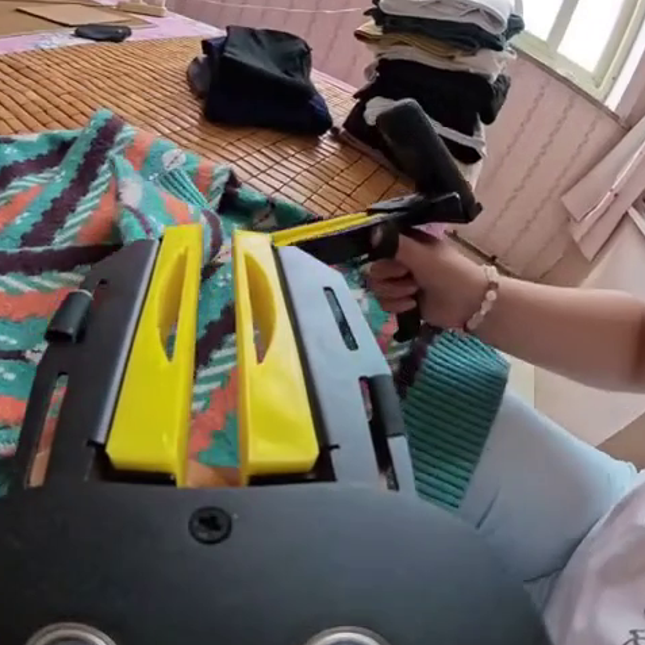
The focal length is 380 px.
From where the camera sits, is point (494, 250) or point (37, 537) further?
point (494, 250)

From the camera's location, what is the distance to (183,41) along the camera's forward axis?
0.863 metres

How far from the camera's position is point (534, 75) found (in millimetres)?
1321

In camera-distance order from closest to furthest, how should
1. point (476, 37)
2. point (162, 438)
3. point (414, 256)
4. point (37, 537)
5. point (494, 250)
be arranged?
point (37, 537) → point (162, 438) → point (414, 256) → point (476, 37) → point (494, 250)

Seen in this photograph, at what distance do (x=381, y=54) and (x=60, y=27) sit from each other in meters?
0.889

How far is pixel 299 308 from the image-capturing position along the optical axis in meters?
0.095

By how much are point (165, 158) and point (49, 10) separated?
1.111 metres

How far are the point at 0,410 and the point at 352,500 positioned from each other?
8.01 inches

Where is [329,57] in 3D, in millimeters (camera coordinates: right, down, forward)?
(90, -1206, 1499)

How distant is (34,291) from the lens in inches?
8.93

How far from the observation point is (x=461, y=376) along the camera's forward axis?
0.391 m

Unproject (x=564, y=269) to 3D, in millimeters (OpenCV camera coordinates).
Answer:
(1194, -185, 1710)

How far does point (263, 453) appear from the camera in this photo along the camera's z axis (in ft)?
0.227

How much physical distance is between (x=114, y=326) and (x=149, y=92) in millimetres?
709

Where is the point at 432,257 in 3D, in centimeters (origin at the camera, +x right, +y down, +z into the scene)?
(8.9, -4.9, 30.5)

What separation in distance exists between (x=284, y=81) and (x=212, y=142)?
18.2 centimetres

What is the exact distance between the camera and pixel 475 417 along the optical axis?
36.6cm

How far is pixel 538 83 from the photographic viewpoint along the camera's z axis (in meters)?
1.337

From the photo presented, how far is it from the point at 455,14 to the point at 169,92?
1.844 ft

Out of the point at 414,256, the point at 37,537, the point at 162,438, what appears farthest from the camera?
the point at 414,256

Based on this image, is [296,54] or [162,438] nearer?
[162,438]

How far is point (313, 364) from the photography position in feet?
0.279
